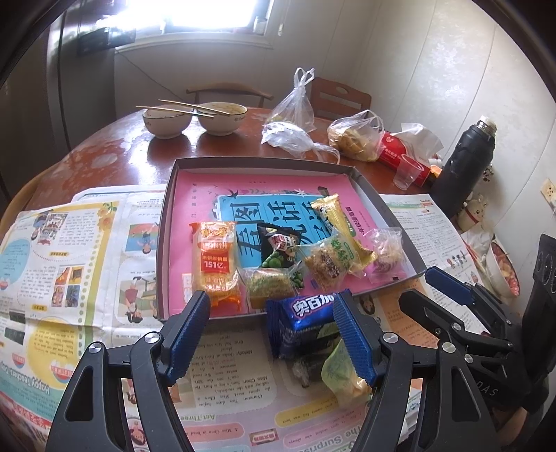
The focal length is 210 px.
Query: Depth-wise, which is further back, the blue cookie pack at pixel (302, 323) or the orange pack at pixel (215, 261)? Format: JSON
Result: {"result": "orange pack"}
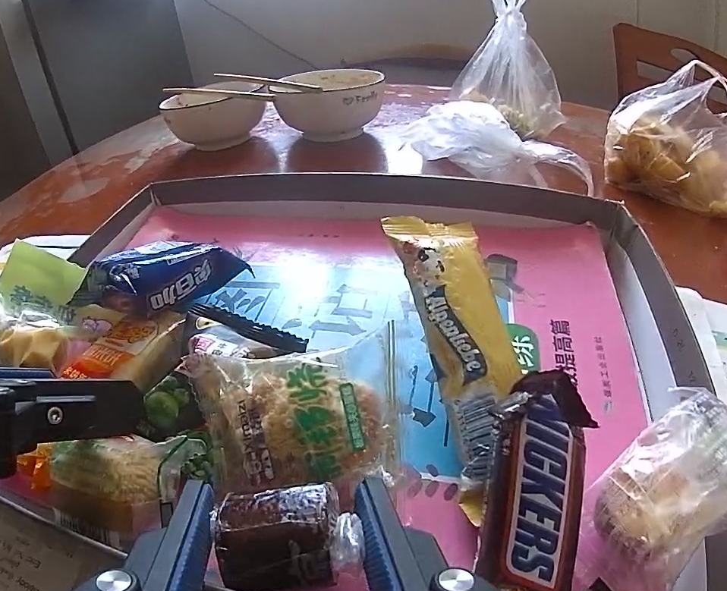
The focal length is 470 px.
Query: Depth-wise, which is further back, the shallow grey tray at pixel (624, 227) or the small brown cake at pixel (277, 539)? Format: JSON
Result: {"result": "shallow grey tray"}
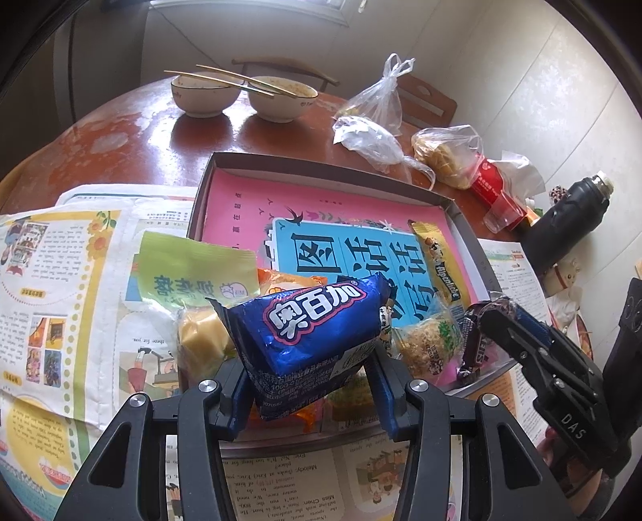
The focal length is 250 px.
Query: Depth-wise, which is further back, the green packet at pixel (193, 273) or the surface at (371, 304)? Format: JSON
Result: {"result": "green packet at pixel (193, 273)"}
